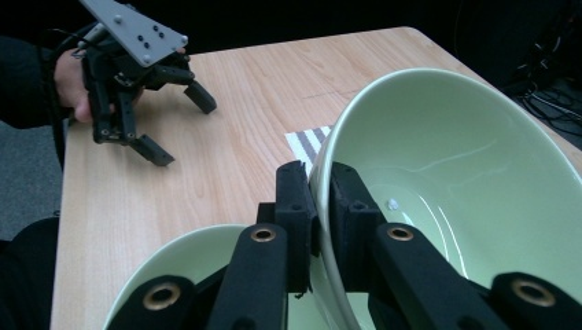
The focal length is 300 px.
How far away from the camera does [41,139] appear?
1185 millimetres

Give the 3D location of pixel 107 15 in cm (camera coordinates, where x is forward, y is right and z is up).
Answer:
(24.1, -14.9, 12.1)

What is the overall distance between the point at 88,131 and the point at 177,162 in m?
0.122

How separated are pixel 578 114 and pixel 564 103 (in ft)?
0.303

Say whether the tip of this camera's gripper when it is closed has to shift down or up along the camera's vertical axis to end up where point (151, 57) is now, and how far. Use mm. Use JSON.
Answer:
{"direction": "up", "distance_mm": 101}

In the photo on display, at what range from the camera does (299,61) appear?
0.478 meters

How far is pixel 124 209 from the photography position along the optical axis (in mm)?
285

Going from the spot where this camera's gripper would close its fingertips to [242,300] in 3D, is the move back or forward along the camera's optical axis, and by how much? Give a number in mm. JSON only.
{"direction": "back", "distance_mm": 62}

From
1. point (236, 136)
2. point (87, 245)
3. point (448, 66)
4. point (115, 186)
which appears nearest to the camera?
point (87, 245)

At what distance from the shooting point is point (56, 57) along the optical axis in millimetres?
281

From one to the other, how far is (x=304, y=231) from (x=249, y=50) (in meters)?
0.468

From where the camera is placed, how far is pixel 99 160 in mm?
322

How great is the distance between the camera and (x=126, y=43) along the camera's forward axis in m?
0.248

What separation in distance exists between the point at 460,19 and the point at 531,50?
0.419 m

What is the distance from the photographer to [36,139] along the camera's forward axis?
1.183 m

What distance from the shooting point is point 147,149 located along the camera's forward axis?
0.298 m

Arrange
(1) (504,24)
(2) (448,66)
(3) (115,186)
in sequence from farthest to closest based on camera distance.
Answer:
(1) (504,24) > (2) (448,66) > (3) (115,186)

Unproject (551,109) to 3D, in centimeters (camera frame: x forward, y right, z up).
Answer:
(159.6, 140.5, 29.9)

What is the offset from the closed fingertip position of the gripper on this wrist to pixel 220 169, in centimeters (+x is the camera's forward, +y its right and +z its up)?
(21.3, -8.5, 0.1)

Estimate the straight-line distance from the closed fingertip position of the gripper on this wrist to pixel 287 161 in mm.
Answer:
228

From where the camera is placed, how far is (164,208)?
29.0 centimetres

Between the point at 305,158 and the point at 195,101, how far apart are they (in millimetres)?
154

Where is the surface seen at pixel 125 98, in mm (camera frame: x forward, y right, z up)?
(291, -162, 65)

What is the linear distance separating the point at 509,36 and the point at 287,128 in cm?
137.0

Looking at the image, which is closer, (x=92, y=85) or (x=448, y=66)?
(x=92, y=85)

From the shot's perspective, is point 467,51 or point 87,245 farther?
point 467,51
